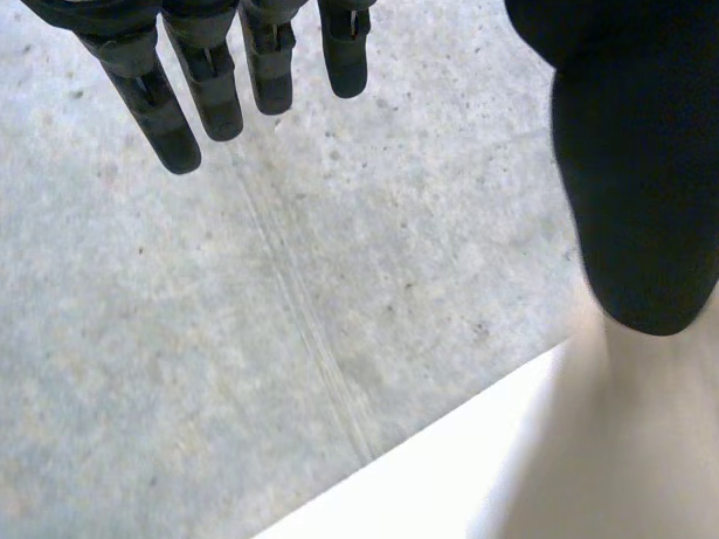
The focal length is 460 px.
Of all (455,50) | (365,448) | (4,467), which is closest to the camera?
(4,467)

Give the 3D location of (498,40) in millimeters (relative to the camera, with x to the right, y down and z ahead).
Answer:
(215, -354, 705)

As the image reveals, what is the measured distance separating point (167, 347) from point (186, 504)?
0.156m

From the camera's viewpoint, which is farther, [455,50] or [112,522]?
[455,50]

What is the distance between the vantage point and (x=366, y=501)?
44.9 centimetres

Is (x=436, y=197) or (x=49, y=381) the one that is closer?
(x=49, y=381)

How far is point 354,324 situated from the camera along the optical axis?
547 mm

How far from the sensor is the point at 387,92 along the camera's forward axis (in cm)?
61.1

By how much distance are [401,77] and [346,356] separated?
379mm

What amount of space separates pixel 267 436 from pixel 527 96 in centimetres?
61.7

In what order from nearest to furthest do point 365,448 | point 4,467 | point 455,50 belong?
point 4,467, point 365,448, point 455,50

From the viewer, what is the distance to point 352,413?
1.739ft

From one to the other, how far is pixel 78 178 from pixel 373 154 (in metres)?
0.331

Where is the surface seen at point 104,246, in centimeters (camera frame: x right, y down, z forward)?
(-25.3, -2.3, 45.4)

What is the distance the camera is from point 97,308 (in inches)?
17.48

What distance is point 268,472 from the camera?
1.588 ft

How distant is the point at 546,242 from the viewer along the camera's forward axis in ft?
2.245

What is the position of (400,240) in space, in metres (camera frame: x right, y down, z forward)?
(0.052, -0.037, 0.587)

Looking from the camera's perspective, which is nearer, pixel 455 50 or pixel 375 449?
pixel 375 449

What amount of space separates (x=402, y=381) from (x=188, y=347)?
25.2 centimetres

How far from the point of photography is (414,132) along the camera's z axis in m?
0.619

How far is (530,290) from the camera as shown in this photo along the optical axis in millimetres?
659

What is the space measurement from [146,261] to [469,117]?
472mm
